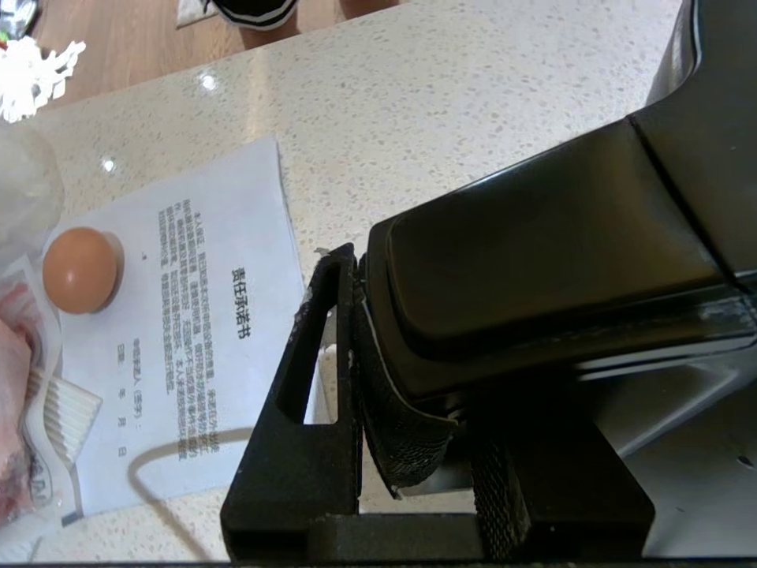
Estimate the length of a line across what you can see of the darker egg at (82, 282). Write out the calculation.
Actual size ≈ 5.8 cm
Edges: (82, 226), (82, 314)
Size in pixels = 314 − 226 = 88 px
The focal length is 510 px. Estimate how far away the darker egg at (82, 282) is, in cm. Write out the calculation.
Depth = focal length × actual size / size in pixels = 510 × 5.8 / 88 = 33.6 cm
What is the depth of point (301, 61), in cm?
36.3
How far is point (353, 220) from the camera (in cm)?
30.7
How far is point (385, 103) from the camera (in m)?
0.327
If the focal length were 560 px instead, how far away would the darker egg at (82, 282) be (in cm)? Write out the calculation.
Depth = focal length × actual size / size in pixels = 560 × 5.8 / 88 = 36.9 cm
